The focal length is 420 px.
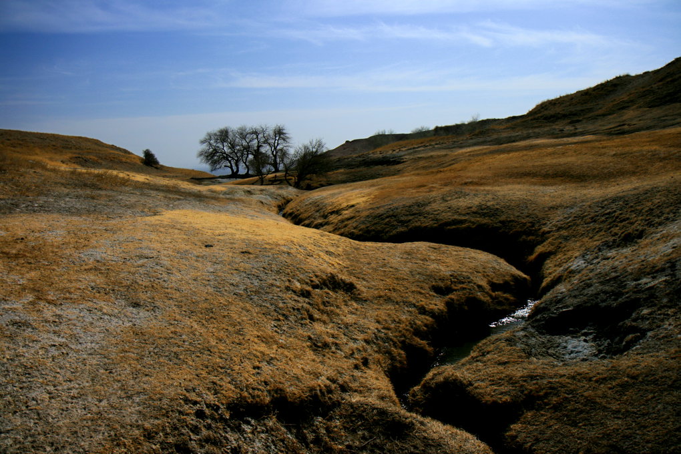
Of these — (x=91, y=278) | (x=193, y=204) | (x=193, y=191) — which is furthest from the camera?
(x=193, y=191)

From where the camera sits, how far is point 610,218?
2183 centimetres

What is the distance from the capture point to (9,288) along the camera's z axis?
40.6 ft

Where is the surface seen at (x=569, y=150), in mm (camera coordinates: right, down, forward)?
(22466, -7511, 41625)

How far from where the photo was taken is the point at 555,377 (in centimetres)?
1126

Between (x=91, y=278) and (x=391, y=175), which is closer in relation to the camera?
(x=91, y=278)

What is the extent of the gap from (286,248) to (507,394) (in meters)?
12.0

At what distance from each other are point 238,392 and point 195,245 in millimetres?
10961

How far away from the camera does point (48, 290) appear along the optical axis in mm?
12773

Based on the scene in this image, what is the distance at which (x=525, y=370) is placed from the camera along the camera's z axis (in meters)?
12.0

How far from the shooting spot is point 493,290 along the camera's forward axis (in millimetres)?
20297

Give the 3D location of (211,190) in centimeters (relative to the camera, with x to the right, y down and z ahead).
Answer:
(-1636, -463, 5394)

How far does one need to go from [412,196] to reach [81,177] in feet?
88.3

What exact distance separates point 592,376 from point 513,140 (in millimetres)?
58045

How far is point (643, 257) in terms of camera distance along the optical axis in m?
16.4

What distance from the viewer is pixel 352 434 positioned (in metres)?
10.3

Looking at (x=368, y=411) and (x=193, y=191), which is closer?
(x=368, y=411)

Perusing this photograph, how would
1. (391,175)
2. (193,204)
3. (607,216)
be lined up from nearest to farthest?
(607,216)
(193,204)
(391,175)

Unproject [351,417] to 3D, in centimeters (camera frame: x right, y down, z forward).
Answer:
(28, 487, 1082)

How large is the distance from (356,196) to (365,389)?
101ft

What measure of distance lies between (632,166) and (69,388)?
35.3 m

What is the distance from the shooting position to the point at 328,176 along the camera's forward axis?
73.9m

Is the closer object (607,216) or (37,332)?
(37,332)
